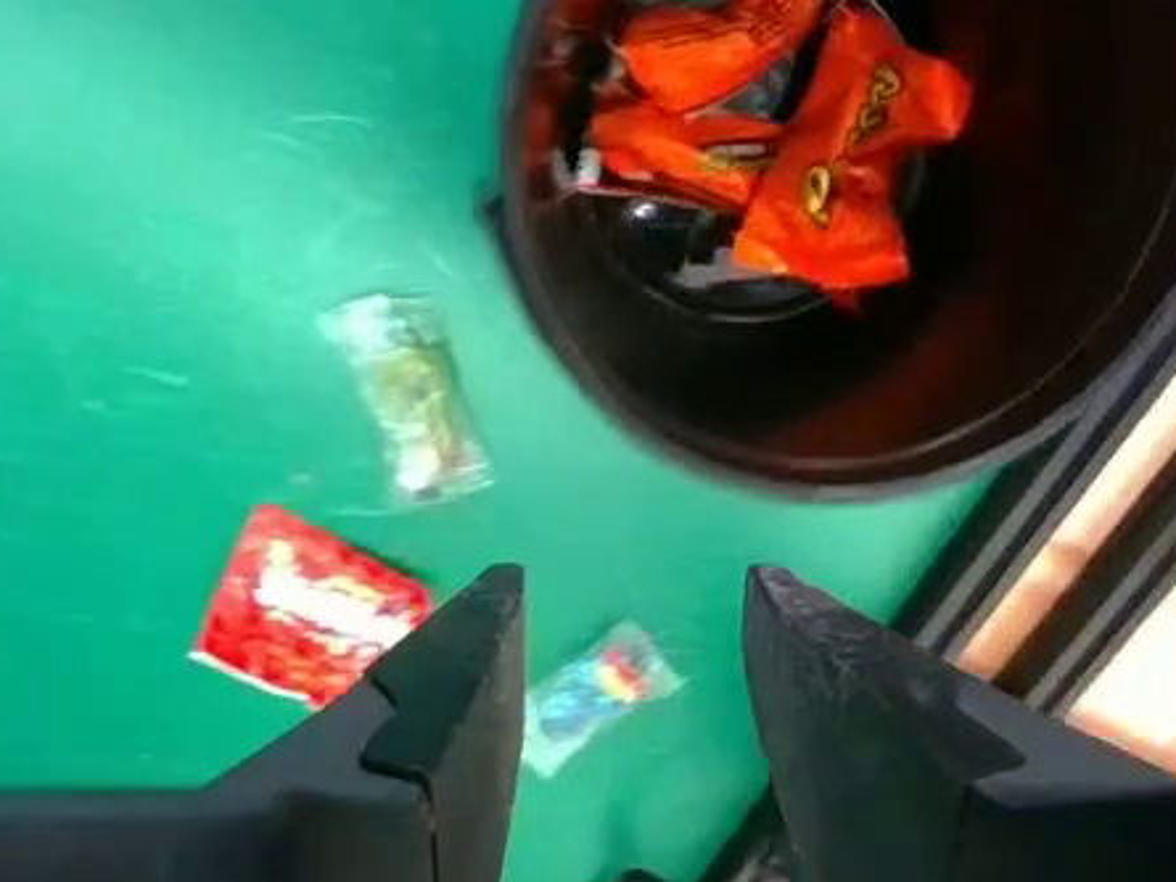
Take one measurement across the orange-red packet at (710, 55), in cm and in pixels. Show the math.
True span ≈ 5.1 cm
Endpoints: (626, 66), (799, 44)
Span in the image = √((799 - 626)² + (66 - 44)²) = 174 px
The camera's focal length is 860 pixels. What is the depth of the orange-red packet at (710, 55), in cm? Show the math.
Distance from the camera = focal length × true span / span in the image = 860 × 5.1 / 174 = 25.2 cm
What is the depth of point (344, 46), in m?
0.26
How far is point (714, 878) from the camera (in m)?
0.37
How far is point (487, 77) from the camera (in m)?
0.27
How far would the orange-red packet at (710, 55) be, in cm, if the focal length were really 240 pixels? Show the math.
Distance from the camera = focal length × true span / span in the image = 240 × 5.1 / 174 = 7.0 cm
